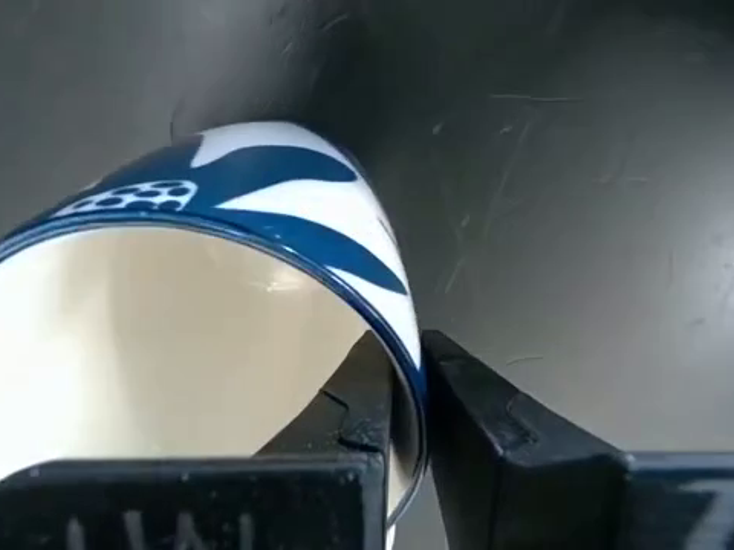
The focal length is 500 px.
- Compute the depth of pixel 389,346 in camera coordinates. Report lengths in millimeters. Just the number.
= 79
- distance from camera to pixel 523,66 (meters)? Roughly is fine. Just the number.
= 0.17
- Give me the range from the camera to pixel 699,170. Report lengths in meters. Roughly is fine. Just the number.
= 0.19
